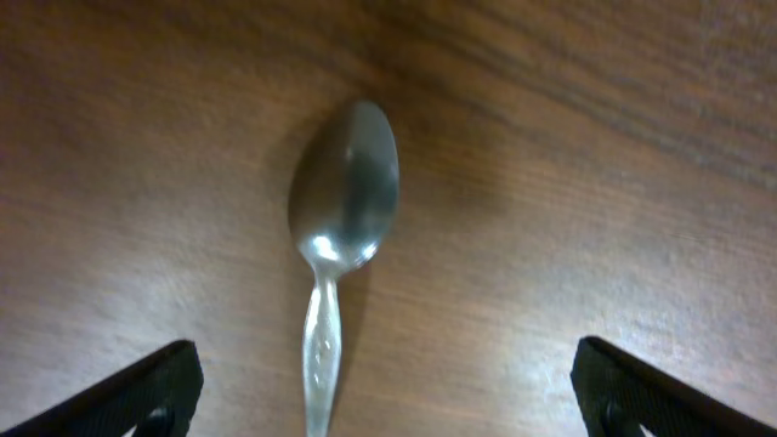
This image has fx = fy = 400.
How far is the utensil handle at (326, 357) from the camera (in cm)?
12.6
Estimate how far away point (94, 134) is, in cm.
10.8
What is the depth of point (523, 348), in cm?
13.3
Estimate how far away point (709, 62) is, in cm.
9.8
